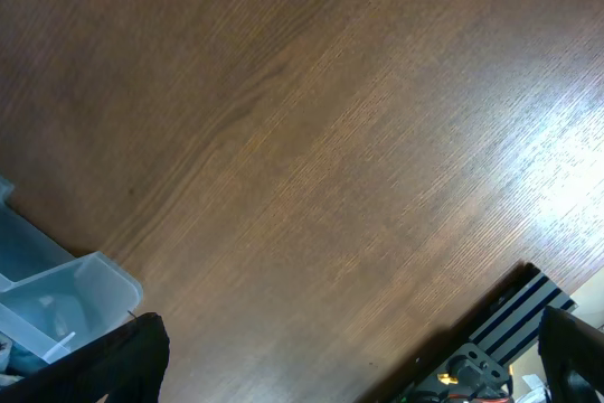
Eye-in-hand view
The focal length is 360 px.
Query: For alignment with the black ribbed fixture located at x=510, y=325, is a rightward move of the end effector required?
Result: yes
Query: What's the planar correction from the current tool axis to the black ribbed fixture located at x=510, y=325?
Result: right: 0.178 m, then down: 0.204 m
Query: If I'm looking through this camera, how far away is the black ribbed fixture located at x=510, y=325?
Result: 0.377 m
